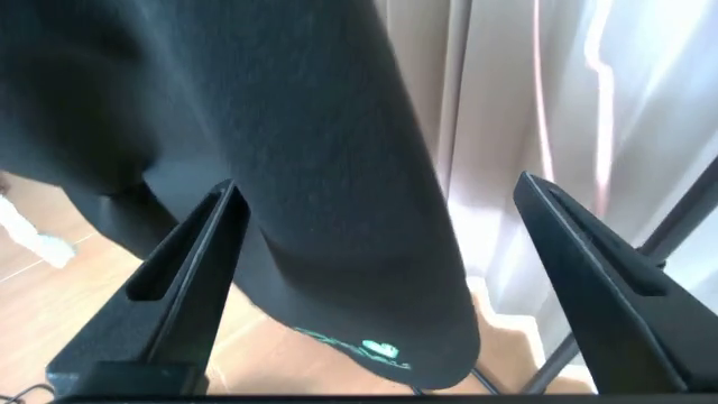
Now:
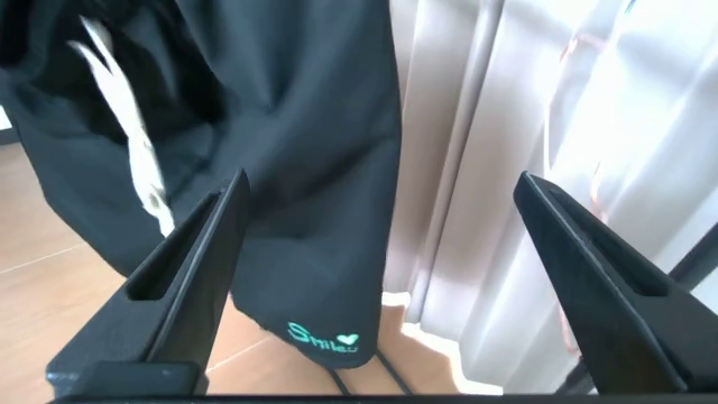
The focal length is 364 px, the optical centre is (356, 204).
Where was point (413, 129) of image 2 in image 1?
[407, 55]
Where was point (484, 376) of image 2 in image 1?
[511, 308]
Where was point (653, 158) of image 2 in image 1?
[687, 30]
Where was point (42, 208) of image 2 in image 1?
[60, 199]
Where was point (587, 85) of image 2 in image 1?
out of view
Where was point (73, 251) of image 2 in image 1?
[96, 236]
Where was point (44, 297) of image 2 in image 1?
[77, 282]
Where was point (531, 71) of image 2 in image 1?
out of view
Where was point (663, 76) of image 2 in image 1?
out of view
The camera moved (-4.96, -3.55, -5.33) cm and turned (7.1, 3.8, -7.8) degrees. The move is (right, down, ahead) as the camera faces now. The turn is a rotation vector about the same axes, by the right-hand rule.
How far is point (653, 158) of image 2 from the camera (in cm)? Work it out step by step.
In image 1: (687, 30)
Lens distortion: too large to triangulate
Estimated depth ≈ 55.6 cm
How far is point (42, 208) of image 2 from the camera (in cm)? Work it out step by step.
In image 1: (60, 199)
Lens distortion: too large to triangulate
Estimated depth ≈ 158.0 cm
